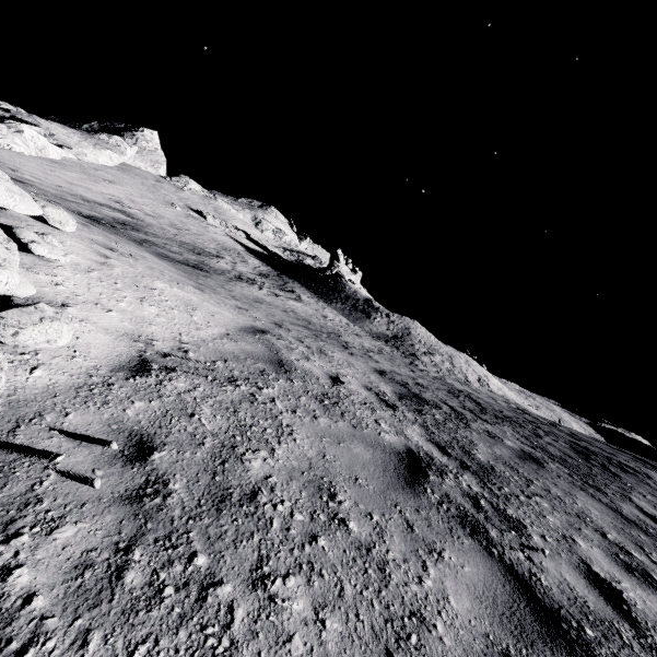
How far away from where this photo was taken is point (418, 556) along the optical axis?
2.47m

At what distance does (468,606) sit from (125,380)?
10.4 ft

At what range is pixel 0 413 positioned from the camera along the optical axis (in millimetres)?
2201

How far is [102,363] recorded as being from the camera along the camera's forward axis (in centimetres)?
323

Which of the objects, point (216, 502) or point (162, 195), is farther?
point (162, 195)

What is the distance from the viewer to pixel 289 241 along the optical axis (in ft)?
177

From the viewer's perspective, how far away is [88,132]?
120 ft

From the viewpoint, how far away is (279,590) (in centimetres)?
180

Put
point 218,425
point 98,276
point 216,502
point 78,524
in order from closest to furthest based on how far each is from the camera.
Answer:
point 78,524, point 216,502, point 218,425, point 98,276

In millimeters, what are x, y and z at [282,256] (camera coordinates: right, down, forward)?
(-5924, -9305, 45666)

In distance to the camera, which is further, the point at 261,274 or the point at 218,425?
the point at 261,274

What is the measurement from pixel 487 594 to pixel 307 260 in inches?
1895

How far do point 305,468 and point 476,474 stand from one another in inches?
110

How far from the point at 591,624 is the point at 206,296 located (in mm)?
7390

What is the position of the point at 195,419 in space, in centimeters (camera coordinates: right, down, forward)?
(-115, 78, 302)

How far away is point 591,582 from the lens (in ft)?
10.1

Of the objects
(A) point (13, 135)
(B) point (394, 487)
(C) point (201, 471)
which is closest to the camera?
(C) point (201, 471)

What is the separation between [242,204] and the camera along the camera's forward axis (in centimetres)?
5476

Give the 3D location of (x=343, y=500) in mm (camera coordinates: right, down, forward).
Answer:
(124, 1371, 2763)

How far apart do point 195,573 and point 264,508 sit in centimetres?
65

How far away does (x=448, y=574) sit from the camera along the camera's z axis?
2.42 meters

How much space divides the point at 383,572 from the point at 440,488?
1.66 m

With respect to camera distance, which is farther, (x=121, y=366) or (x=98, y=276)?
(x=98, y=276)
